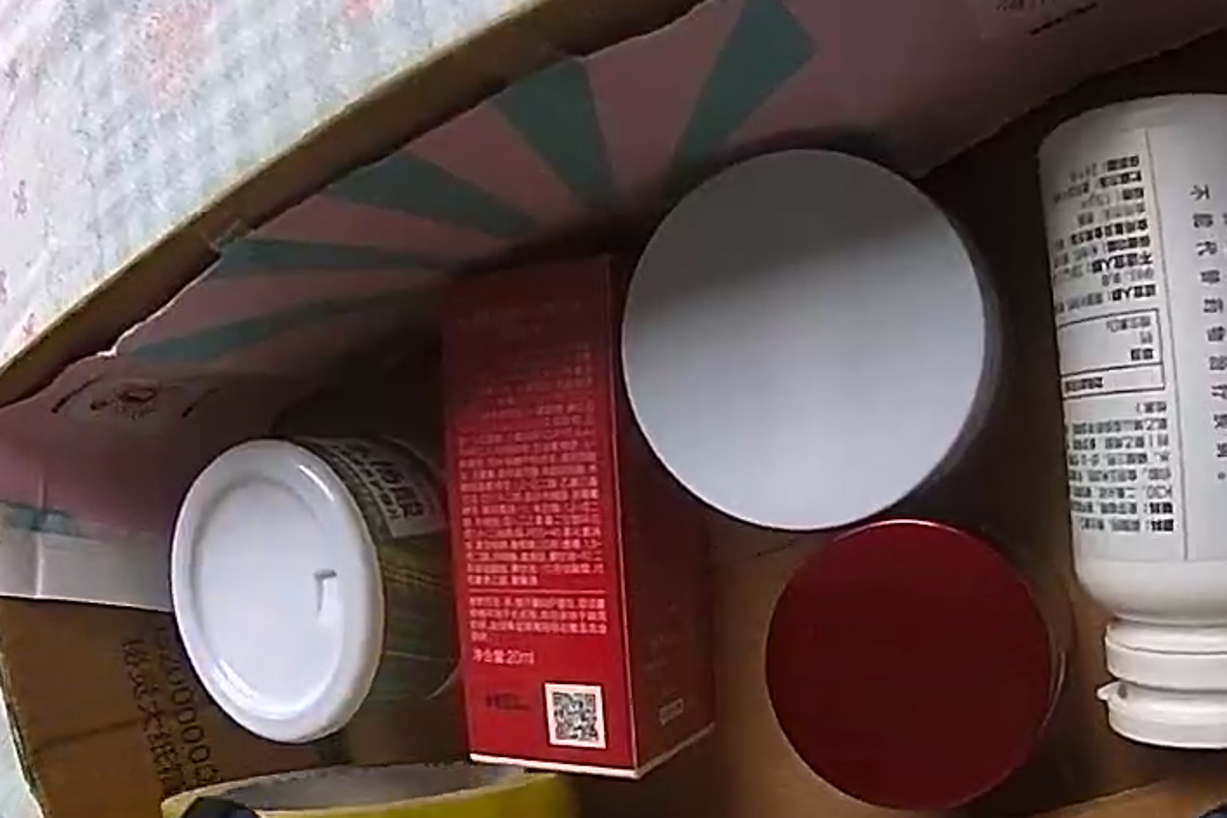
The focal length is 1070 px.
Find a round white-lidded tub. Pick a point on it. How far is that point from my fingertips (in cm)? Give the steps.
Where the fingertips would meet: pixel (734, 799), depth ≈ 12.9 cm
Round white-lidded tub: pixel (811, 322), depth ≈ 18.3 cm
Forward = object depth - fingertip depth = 18.3 - 12.9 = 5.4 cm
Right of the fingertips ≈ 1.4 cm
Down from the fingertips ≈ -6.8 cm
Total distance = √(forward² + right² + down²) = √(5.4² + 1.4² + (-6.8)²) = 8.8 cm
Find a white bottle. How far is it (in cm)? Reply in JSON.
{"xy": [1207, 509], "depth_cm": 15.0}
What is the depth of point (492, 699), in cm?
21.5
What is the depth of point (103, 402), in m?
0.215
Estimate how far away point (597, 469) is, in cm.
20.2
